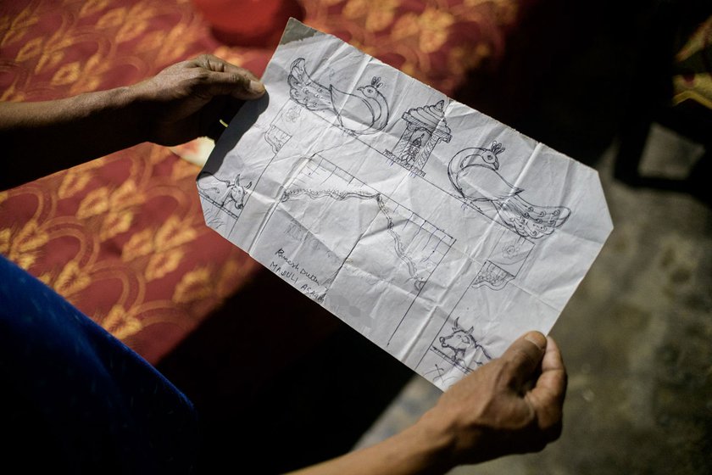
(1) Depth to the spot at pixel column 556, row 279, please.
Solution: Approx. 42.3 cm
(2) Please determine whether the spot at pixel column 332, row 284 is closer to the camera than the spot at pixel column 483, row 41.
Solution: Yes
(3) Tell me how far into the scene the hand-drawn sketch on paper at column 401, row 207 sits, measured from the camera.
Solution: Approx. 46.3 cm
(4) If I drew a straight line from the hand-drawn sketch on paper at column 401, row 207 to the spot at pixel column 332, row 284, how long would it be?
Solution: Approx. 9.3 cm
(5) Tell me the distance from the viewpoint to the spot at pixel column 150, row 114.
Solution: Approx. 50.4 cm
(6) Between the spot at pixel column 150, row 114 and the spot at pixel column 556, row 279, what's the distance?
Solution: Approx. 40.5 cm
